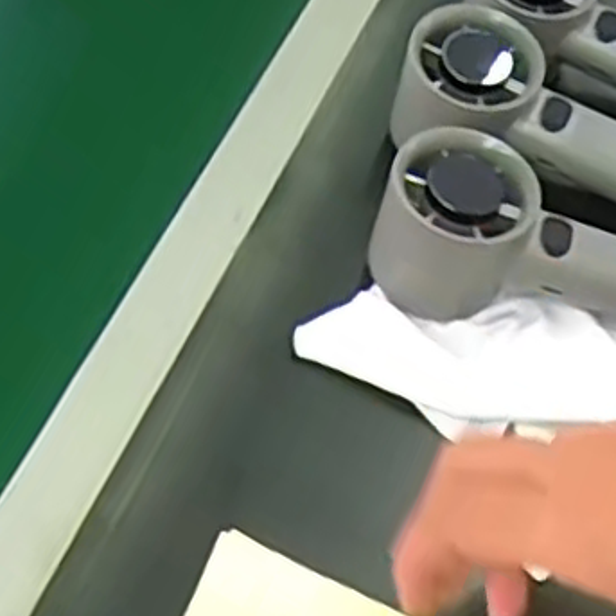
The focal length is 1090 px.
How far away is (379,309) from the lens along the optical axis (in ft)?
1.395

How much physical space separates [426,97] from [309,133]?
69 mm

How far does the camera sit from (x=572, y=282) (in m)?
0.412

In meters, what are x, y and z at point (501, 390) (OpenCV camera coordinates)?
(0.074, 0.031, 0.411)

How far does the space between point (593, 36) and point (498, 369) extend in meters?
0.167

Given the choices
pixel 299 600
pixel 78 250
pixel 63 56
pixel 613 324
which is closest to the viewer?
pixel 299 600

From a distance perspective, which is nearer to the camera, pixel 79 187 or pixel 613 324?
pixel 613 324

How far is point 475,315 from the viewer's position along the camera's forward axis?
44.4cm

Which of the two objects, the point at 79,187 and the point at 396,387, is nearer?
the point at 396,387

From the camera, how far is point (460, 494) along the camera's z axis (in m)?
0.301

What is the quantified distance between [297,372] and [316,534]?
6.6 cm

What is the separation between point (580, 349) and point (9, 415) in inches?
20.09

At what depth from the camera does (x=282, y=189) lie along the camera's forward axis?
477 millimetres

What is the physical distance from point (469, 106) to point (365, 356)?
4.30 inches

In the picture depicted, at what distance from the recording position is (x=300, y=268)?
0.463m

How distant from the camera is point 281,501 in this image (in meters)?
0.404

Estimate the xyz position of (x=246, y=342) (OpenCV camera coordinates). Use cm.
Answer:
(-2.4, 1.3, 43.8)

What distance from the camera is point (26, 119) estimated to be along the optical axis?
0.740 metres

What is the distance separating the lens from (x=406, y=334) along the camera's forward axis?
420 millimetres

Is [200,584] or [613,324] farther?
[613,324]

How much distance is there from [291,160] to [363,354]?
0.104m

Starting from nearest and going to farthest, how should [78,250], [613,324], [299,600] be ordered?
[299,600]
[613,324]
[78,250]

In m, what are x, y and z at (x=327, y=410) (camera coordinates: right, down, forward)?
(0.008, 0.040, 0.428)
